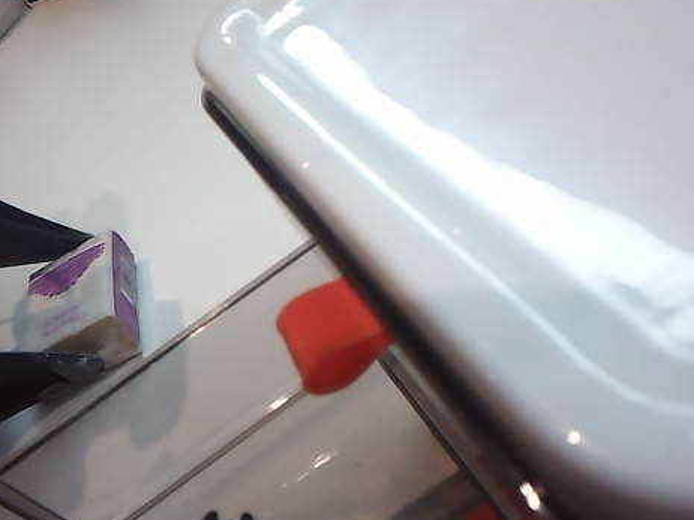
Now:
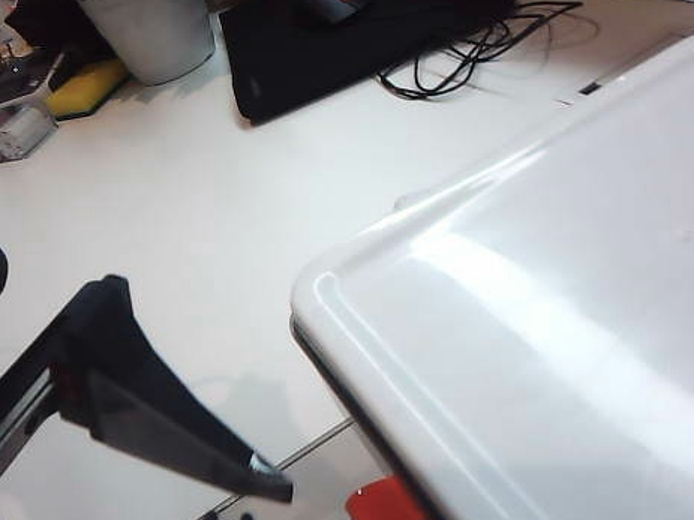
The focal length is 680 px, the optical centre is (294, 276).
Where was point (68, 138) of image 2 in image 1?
[41, 18]
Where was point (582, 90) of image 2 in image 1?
out of view
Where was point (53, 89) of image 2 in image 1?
out of view
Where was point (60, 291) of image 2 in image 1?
[33, 175]
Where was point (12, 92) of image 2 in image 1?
out of view
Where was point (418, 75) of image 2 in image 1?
out of view
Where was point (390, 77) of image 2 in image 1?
out of view
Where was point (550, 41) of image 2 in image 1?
out of view
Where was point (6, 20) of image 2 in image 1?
out of view
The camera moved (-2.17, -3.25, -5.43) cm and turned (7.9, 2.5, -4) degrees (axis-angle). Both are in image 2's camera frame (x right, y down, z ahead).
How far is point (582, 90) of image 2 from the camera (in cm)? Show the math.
Match in image 1: out of view, so can't triangulate
Depth by eye ≈ 51.0 cm
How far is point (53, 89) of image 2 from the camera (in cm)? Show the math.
Match in image 1: out of view, so can't triangulate
Depth by eye ≈ 92.0 cm
